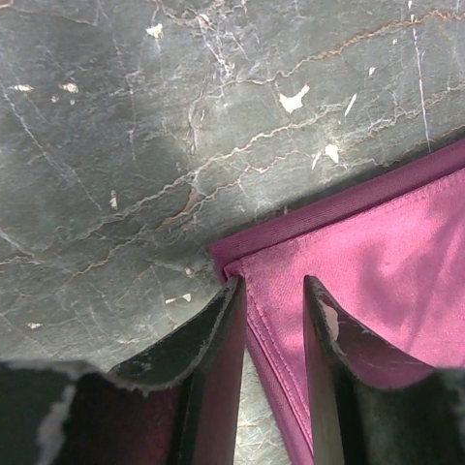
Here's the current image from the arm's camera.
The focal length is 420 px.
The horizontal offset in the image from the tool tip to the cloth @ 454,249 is 0.09 m right.
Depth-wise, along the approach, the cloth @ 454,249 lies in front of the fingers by 0.04 m.
